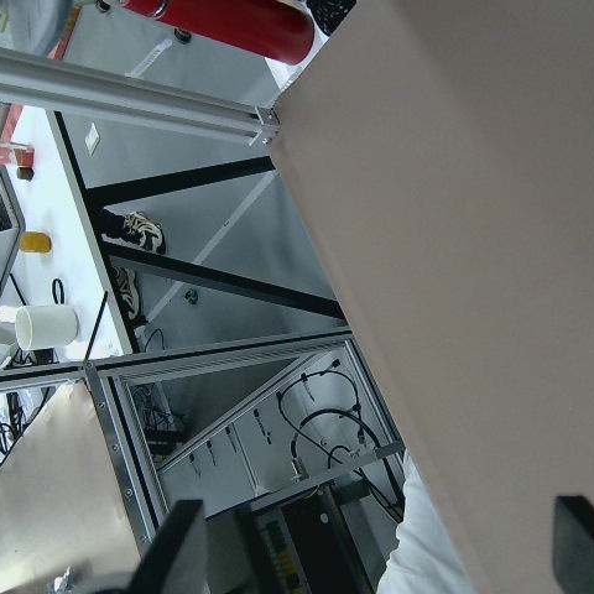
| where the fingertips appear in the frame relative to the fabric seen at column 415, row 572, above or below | above |
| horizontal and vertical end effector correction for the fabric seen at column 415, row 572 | right: 0.064 m, down: 0.244 m |
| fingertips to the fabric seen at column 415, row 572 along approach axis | 0.363 m |
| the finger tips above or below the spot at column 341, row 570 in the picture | above |
